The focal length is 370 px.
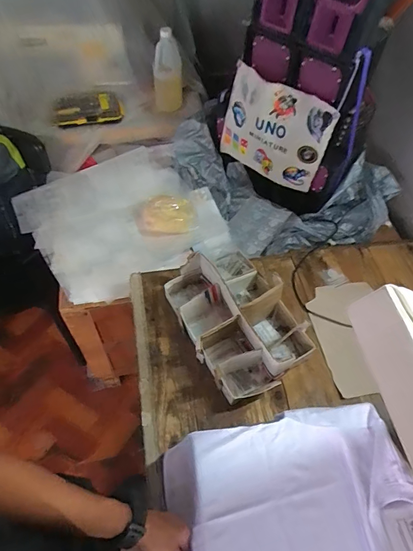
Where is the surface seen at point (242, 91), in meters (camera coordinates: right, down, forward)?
(0.088, -0.451, 0.914)

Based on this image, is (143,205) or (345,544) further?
(143,205)

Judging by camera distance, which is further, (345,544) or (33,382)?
(33,382)

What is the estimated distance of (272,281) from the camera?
0.780 metres

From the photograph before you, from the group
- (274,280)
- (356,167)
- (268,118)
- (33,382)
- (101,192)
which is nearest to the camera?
(274,280)

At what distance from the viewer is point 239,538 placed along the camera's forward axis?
515mm

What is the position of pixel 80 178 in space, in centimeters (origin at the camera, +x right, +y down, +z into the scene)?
(-39.2, -30.1, 116.1)

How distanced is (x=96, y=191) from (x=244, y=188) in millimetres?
462

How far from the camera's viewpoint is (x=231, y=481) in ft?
1.823

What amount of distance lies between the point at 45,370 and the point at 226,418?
1.006m

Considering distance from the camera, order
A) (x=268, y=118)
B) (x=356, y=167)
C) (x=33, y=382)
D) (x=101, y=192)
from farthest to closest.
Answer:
(x=33, y=382), (x=101, y=192), (x=356, y=167), (x=268, y=118)

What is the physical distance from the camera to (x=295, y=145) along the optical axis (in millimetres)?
919

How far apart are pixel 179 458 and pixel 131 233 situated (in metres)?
0.615

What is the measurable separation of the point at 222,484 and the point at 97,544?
186 mm

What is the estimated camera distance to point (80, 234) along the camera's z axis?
105.1 cm

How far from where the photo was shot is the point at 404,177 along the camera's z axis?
1.120m

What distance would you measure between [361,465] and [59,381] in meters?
1.214

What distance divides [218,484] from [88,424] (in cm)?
96.8

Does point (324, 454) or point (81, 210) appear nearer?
point (324, 454)

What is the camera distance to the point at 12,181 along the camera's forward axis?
1091mm

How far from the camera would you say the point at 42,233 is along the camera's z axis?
3.579ft

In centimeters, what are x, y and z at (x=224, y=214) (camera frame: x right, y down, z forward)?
(5.4, -18.2, 111.5)

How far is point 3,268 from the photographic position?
48.68 inches
